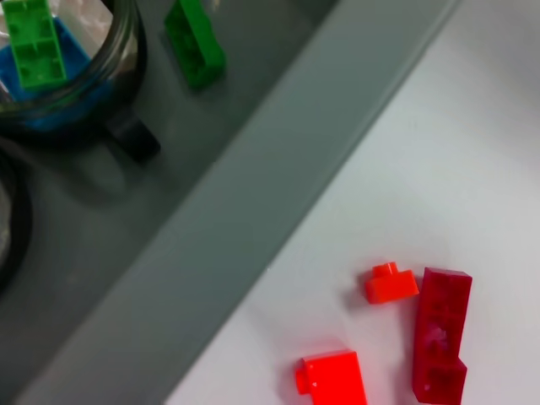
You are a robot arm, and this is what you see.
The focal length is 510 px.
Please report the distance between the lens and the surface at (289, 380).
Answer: Its depth is about 19.6 centimeters.
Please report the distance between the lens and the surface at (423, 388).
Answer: Its depth is about 19.0 centimeters.
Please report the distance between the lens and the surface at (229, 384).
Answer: Its depth is about 19.6 centimeters.
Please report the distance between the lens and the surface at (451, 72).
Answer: Its depth is about 21.8 centimeters.
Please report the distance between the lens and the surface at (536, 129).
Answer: Its depth is about 21.4 centimeters.
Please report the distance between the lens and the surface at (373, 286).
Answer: Its depth is about 19.2 centimeters.
